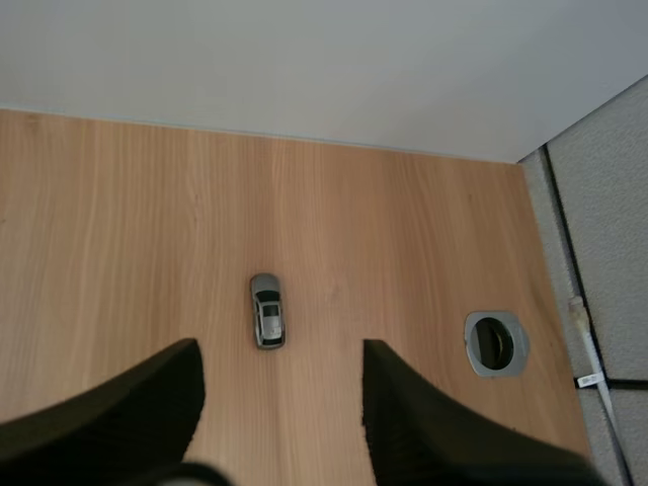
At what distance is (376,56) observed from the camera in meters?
0.318

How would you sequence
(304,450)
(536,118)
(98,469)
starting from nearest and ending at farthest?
(98,469) → (304,450) → (536,118)

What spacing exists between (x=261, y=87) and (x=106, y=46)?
0.392 ft

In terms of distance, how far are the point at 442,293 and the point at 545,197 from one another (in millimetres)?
193

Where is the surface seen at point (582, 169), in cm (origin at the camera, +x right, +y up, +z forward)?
(29.0, 8.8, 44.0)

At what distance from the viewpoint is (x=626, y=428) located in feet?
1.323

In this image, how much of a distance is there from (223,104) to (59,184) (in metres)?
0.159

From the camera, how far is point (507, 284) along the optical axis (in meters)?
0.452

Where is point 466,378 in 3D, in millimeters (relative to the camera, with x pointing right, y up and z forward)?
(144, -135, 402)

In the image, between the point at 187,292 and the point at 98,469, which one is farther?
the point at 187,292

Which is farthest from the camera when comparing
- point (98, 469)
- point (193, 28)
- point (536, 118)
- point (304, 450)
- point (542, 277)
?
point (542, 277)

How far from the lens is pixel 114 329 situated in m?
0.319

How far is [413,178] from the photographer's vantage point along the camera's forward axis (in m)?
0.455

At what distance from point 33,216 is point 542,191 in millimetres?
542

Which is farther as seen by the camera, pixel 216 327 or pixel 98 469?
pixel 216 327

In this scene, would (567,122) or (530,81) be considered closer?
(530,81)

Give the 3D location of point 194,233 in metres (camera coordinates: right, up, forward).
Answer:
(-0.122, 0.013, 0.362)

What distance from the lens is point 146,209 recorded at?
355 mm

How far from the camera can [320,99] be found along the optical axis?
36.6cm

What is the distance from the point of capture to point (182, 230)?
360 millimetres

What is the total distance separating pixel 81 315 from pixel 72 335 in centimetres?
1.7

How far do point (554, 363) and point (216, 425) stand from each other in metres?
0.368

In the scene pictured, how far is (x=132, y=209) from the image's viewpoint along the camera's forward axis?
351 mm
